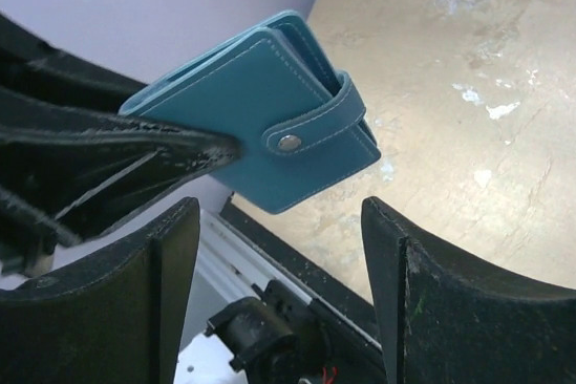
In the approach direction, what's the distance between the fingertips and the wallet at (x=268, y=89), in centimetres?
3.9
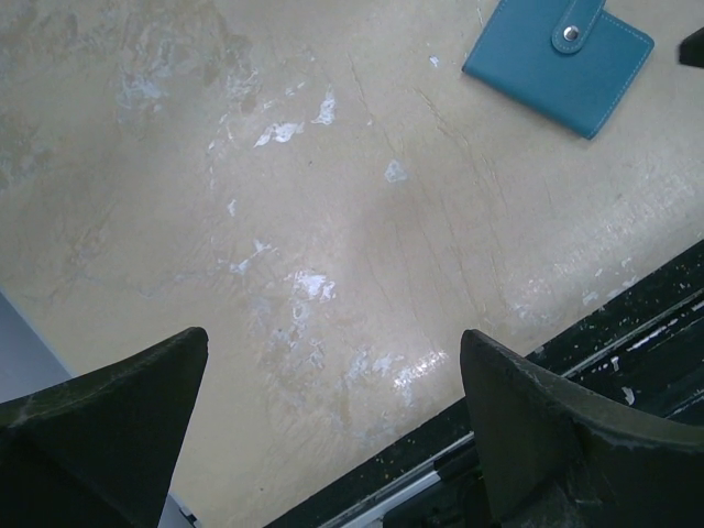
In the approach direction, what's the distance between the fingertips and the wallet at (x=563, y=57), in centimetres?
21.7
